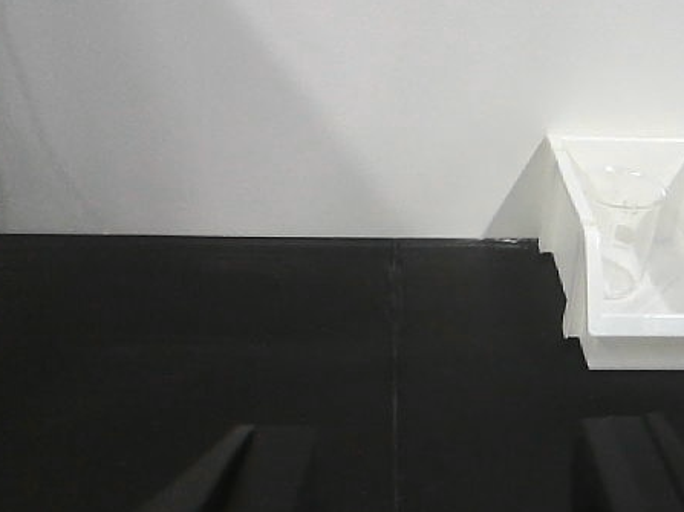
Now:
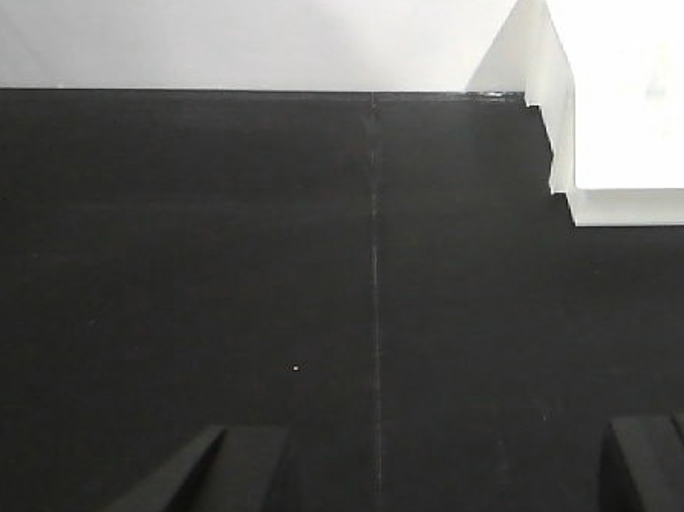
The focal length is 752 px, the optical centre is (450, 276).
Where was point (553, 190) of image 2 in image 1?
[566, 334]
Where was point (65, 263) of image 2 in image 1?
[97, 402]
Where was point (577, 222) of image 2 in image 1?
[590, 366]
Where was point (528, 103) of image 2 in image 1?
[542, 249]
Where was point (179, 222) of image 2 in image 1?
[208, 362]
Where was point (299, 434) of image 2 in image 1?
out of view
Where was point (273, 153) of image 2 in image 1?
[300, 296]
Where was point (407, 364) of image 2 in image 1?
[424, 508]
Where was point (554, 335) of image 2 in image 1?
[570, 480]
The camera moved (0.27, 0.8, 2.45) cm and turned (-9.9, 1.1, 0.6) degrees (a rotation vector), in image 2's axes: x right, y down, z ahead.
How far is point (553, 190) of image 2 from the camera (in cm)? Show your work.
Same point in image 1: (566, 334)
Lens distortion: small
Without the rotation = (566, 334) rotated by (9.9, -1.1, -0.6) degrees = (551, 203)
Parallax in y = 203 - 190 = 13 px
Pixels from centre = 203 - 276 = -73 px
Depth = (focal length × move down - pixels from centre × move ahead) / parallax = (752 × 0.8 - (-73) × 2.45) / 13 = (601.6 - (-178.85)) / 13 = 780.45 / 13 = 60.0 cm
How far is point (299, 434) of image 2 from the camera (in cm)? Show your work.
Same point in image 1: out of view, so can't triangulate
Depth ≈ 42.5 cm
